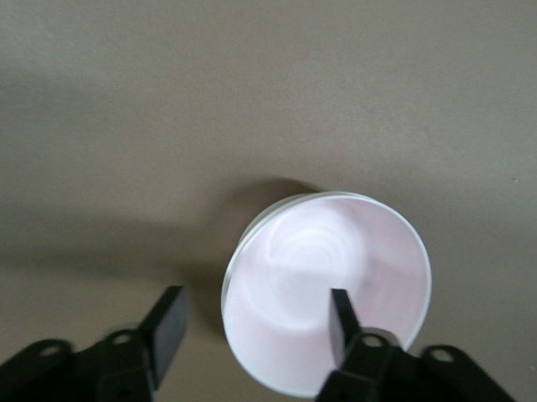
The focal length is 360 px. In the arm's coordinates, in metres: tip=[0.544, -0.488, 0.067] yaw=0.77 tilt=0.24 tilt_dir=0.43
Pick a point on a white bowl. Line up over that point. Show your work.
White bowl: pixel (312, 243)
Spot straight below the gripper: (243, 275)
Offset right in the image ≈ 0.044 m
Offset up in the image ≈ 0.014 m
Image right, in the arm's axes = (cos(yaw), sin(yaw)) = (cos(0.77), sin(0.77)) = (0.718, 0.696)
Image up, in the arm's axes = (-sin(yaw), cos(yaw)) = (-0.696, 0.718)
Move = offset right * image right + offset up * image up = 0.044 * (0.718, 0.696) + 0.014 * (-0.696, 0.718) = (0.022, 0.041) m
New position = tip + move = (0.544, -0.488) + (0.022, 0.041) = (0.566, -0.447) m
Length of the move = sqrt(0.022^2 + 0.041^2) = 0.047 m
Already lined up (within 0.02 m)? 0.047 >= 0.02, so no
